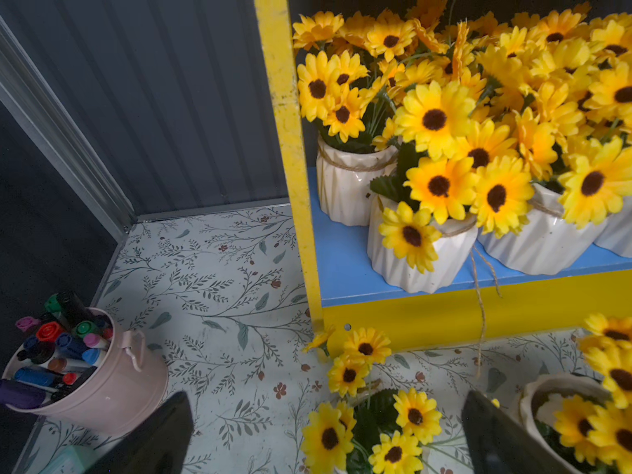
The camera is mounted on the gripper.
What translation of the gripper, in its own frame, lands the fingertips on the sunflower at (409, 234)? In m, please. Digits only. Use signs: + is right and up and forward.
0.043, 0.029, 0.067
How far is the white ribbed pot at (458, 231) beyond where the jaws currently end, along the gripper axis? In m, please. Digits only.
0.123
From the wrist camera, does the white ribbed pot at (458, 231) show up left or right of the gripper?
right
